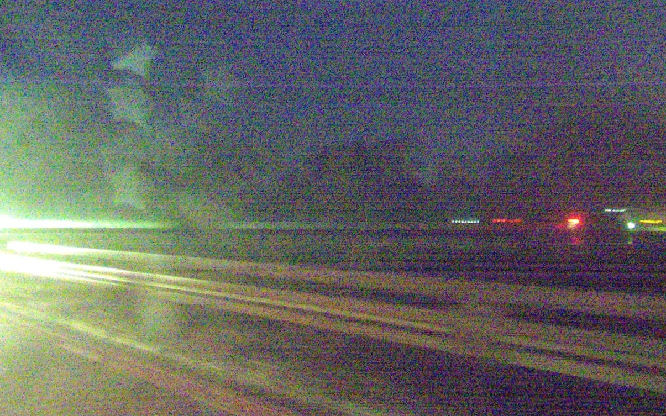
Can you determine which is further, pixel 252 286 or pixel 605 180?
pixel 252 286

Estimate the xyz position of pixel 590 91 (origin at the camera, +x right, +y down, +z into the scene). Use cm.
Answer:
(320, -141, 658)

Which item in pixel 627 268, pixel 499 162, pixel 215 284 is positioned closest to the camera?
pixel 627 268

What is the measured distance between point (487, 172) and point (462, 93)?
1.56 m

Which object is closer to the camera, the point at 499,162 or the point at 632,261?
the point at 632,261

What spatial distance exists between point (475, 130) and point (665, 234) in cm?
330

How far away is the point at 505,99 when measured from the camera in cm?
705

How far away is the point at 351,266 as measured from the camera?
627 inches

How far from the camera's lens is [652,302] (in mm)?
7711

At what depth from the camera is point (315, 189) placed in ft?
254

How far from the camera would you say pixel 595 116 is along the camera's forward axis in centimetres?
749

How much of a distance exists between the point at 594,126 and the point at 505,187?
5.24 ft

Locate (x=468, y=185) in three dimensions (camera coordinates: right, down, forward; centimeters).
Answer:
(239, -38, 942)

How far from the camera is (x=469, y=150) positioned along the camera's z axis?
9426 millimetres

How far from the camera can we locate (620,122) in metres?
7.69

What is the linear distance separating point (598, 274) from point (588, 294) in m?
0.41

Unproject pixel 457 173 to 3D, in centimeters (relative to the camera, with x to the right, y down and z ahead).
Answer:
(218, -59, 940)

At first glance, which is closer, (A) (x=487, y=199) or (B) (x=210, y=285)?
(A) (x=487, y=199)

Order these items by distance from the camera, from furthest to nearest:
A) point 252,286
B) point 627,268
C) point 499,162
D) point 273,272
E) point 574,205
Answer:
point 273,272, point 252,286, point 499,162, point 574,205, point 627,268

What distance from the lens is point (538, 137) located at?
881 centimetres

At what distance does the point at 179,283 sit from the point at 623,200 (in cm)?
890

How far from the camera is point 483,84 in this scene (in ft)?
25.0

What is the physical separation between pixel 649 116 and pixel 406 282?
7090 millimetres
